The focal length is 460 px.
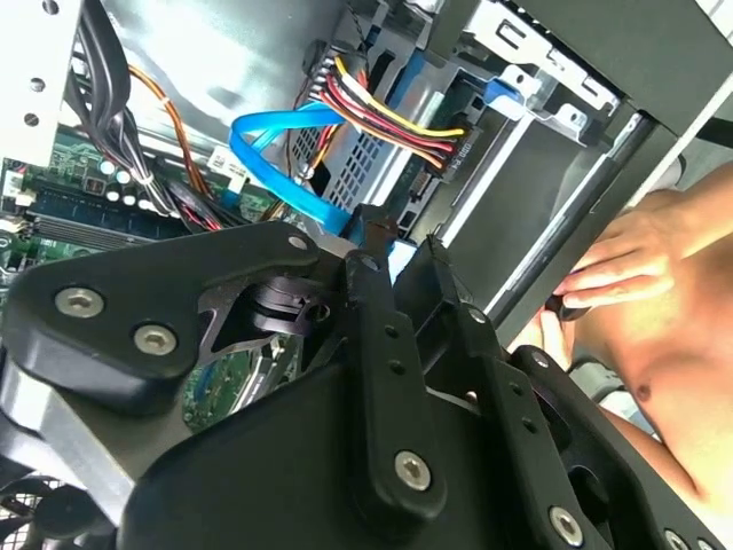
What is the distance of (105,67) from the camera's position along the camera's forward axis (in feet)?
0.493

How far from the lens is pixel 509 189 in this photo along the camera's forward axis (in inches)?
9.87

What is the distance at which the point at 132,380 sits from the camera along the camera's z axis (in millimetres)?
62

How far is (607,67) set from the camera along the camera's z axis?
16.3cm

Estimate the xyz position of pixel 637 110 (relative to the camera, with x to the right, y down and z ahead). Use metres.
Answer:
(0.113, -0.067, 0.185)

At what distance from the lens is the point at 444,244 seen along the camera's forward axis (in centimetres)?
21.2

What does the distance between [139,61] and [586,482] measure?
29.2 cm

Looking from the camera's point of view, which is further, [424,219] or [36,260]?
[36,260]

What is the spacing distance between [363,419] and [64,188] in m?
0.279

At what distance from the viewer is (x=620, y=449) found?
0.093 metres

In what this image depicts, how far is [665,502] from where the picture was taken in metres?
0.084

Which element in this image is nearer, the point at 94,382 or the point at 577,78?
the point at 94,382

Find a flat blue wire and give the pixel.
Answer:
[278, 177]

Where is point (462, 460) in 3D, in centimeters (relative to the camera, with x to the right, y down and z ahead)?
(1.7, 3.2, 7.7)

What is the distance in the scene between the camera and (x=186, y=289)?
0.261ft

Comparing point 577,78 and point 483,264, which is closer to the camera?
point 577,78

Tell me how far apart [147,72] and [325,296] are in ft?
0.748

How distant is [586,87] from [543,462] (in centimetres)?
15.0
